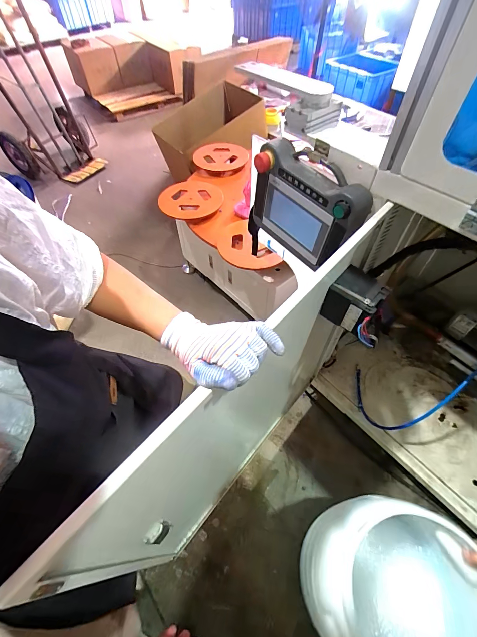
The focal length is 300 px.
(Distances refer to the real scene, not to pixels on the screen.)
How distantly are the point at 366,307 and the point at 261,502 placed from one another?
83.5 cm

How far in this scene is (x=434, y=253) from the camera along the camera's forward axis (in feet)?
4.104

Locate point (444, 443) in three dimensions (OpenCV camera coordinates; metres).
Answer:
(0.710, 0.428, 1.021)

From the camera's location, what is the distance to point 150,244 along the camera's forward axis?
1916 millimetres

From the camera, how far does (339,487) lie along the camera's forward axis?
3.537ft

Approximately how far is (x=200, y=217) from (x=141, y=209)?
41.90 inches

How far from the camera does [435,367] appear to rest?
1.178m

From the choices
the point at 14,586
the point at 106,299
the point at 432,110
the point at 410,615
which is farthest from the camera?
the point at 410,615

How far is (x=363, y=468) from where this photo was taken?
3.633ft

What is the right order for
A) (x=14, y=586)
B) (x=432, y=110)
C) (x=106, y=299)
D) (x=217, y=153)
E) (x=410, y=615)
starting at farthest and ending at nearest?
(x=217, y=153)
(x=410, y=615)
(x=432, y=110)
(x=106, y=299)
(x=14, y=586)

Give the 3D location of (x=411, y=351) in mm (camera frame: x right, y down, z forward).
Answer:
(736, 139, 1260)

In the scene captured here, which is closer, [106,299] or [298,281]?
[106,299]

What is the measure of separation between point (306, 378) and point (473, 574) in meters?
0.646

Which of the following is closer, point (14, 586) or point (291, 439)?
point (14, 586)

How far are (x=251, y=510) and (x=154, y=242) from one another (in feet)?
5.129

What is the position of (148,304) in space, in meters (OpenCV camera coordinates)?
(-0.127, -0.020, 0.416)

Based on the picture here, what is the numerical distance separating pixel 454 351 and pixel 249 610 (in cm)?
113.7

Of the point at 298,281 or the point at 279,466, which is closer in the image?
the point at 298,281

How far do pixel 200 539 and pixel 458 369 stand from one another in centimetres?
112.7

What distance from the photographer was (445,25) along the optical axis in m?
0.400

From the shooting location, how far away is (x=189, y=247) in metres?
1.488

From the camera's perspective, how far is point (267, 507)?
3.393 feet

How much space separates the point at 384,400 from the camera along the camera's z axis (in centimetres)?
111.8
